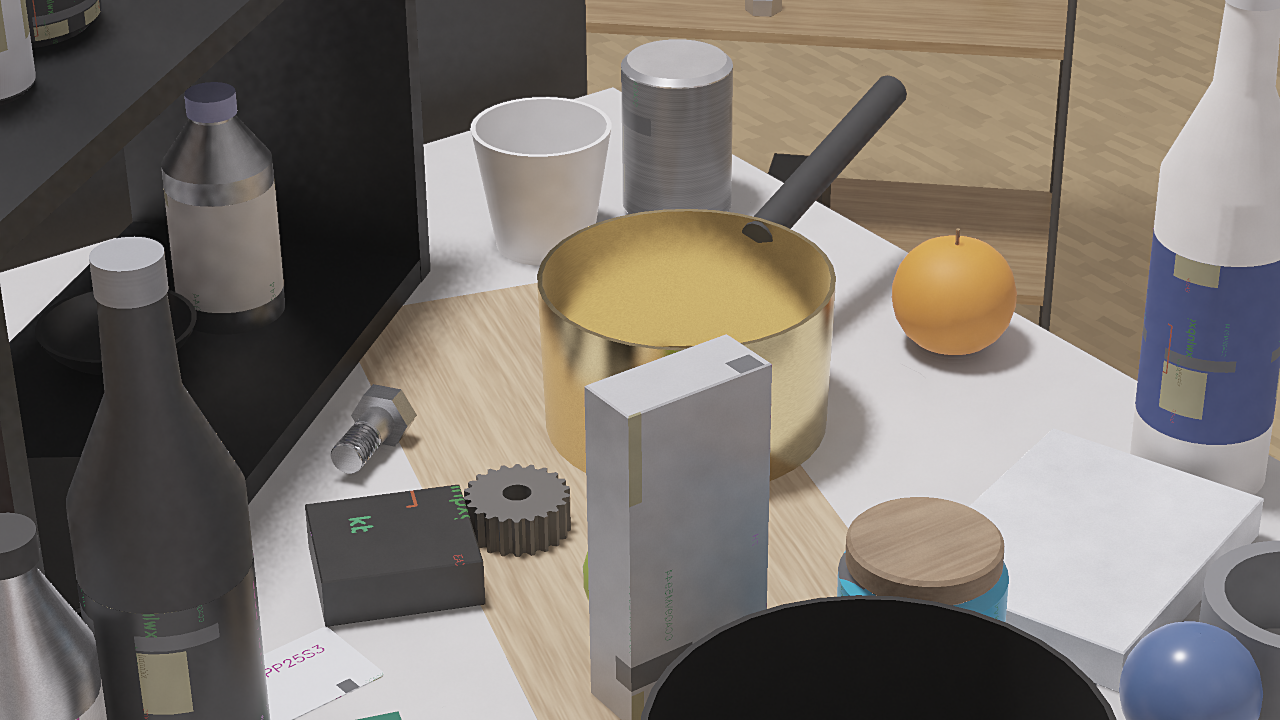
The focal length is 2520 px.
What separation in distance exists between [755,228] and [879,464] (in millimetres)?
164

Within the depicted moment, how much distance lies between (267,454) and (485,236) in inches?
12.39

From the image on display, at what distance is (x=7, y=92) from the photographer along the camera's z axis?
47.04 inches

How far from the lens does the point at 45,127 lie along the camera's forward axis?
1.178 m

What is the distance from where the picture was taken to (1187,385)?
1361 mm

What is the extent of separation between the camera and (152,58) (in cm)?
124.7

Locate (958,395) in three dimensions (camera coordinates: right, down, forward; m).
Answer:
(0.190, 0.021, 1.499)

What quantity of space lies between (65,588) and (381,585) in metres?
0.162

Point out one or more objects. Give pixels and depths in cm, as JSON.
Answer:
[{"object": "box", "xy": [674, 510], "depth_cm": 118.1}]

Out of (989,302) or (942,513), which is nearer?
(942,513)

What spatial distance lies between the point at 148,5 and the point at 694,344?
41.2 cm

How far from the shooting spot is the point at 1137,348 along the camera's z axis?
303.8 centimetres

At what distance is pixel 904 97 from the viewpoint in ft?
5.236

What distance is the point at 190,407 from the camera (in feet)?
3.445

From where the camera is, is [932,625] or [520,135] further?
[520,135]

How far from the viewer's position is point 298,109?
5.215 ft

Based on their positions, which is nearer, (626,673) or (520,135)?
(626,673)

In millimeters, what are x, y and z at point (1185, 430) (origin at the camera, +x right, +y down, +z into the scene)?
(298, 38, 1374)
